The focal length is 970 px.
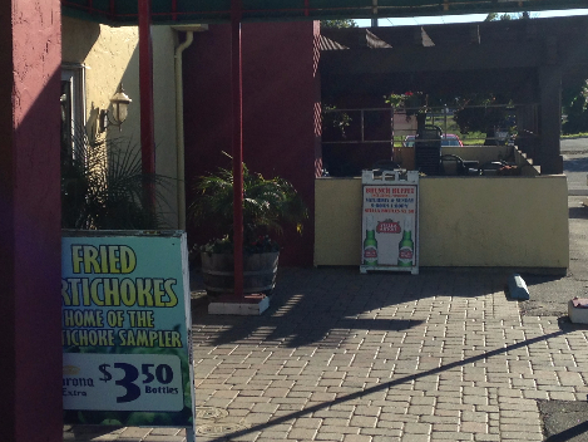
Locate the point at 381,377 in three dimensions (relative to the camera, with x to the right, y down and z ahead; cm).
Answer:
(66, 116, 743)

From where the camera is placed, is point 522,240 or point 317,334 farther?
point 522,240

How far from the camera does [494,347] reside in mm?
8337

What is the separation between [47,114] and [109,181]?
7.49 feet

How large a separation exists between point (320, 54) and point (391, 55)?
171 cm

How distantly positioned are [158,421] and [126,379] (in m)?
0.29

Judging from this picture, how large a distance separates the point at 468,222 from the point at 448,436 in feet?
21.0

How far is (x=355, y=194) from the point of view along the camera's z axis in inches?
488

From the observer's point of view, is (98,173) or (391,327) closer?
(98,173)

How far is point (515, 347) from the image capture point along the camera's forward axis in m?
8.33

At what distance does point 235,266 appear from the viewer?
967 centimetres

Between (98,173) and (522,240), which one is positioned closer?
(98,173)

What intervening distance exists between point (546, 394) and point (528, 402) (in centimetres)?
23

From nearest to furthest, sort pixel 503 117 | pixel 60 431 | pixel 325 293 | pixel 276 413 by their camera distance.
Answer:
pixel 60 431 → pixel 276 413 → pixel 325 293 → pixel 503 117

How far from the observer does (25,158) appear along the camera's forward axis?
170 inches

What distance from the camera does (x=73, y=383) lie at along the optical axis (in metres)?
5.20

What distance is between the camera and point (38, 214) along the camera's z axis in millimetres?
4522

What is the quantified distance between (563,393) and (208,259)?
4385mm

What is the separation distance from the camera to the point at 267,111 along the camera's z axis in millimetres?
12628

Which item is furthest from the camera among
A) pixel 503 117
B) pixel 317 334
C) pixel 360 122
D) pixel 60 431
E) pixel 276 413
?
pixel 503 117

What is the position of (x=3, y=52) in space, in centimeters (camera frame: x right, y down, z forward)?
(-127, -73, 412)

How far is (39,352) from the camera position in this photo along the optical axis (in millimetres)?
4590

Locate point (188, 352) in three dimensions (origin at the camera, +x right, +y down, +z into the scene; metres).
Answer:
(-0.57, 0.70, 5.24)
